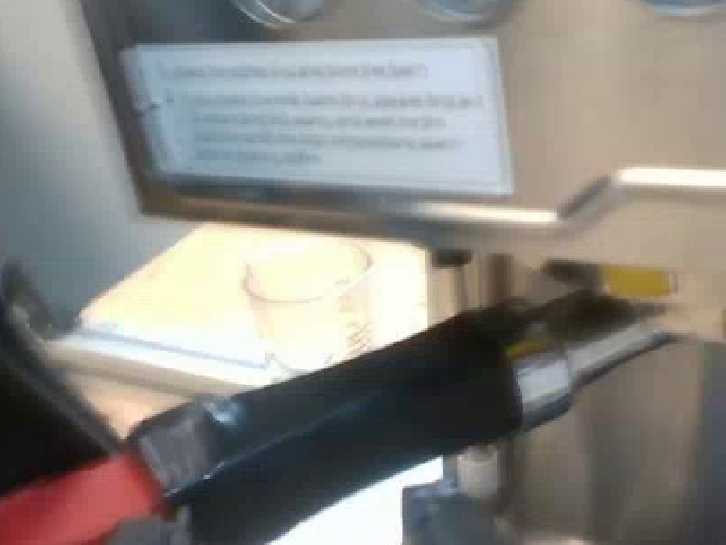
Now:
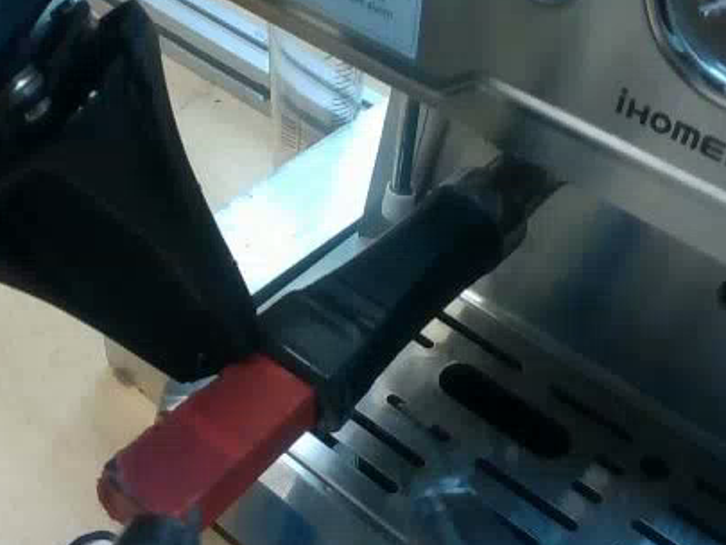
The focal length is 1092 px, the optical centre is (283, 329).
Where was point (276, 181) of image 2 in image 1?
hidden
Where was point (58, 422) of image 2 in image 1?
out of view
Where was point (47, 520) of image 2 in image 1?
out of view
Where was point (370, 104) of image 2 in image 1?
hidden
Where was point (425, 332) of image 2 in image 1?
out of view
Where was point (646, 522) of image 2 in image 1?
out of view
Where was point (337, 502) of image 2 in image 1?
out of view
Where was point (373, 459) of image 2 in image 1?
out of view
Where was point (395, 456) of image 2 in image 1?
out of view
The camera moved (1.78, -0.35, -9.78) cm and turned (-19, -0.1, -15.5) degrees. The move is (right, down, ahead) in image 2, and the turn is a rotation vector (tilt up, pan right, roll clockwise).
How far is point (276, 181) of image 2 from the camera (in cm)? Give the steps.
In image 1: hidden, so can't triangulate
Depth ~ 50.5 cm
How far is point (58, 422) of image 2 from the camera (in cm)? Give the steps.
In image 1: out of view, so can't triangulate
Depth ~ 47.4 cm
